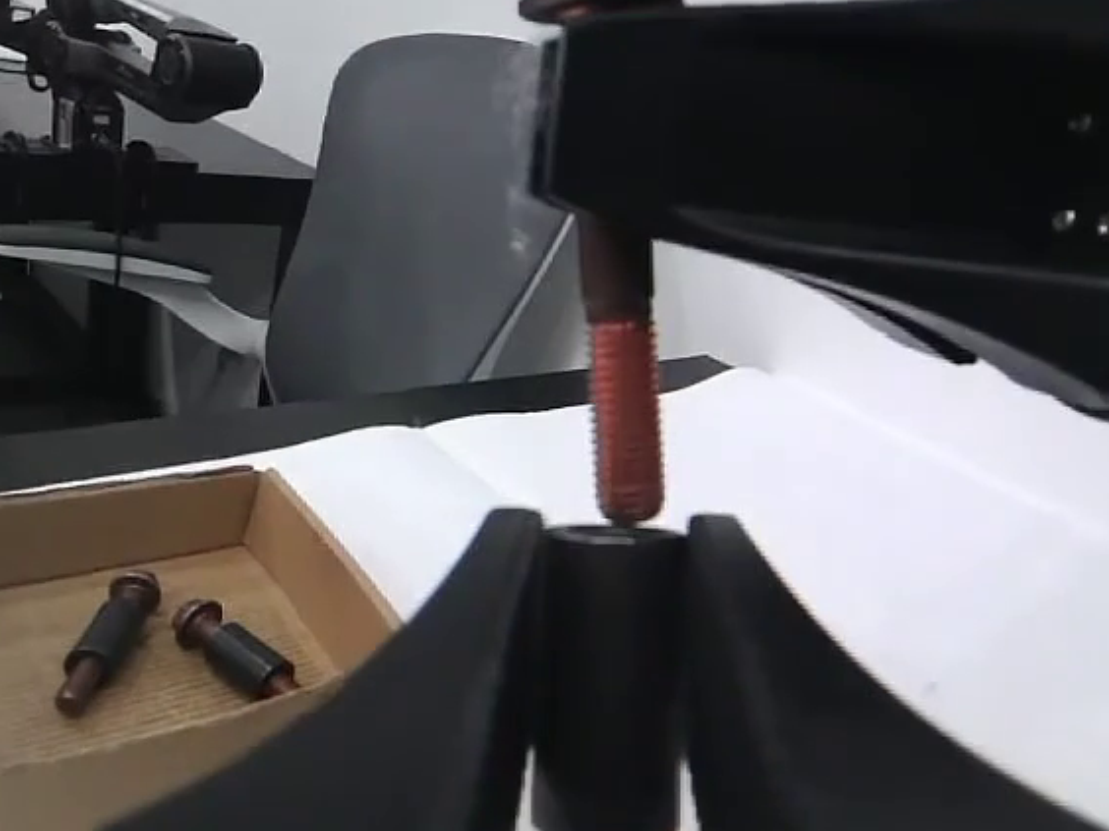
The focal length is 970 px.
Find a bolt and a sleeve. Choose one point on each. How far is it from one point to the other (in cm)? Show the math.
Bolt: pixel (620, 413), depth: about 12.2 cm
Sleeve: pixel (604, 692), depth: about 10.4 cm
Offset in the image plane: about 2.8 cm
Depth offset = 12.2 - 10.4 = 1.8 cm
Total distance = sqrt(offset in the image plane^2 + depth offset^2) = sqrt(2.8^2 + 1.8^2) = 3.3 cm
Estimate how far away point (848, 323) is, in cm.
86.3
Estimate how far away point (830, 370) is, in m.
0.88
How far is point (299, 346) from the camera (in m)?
1.22
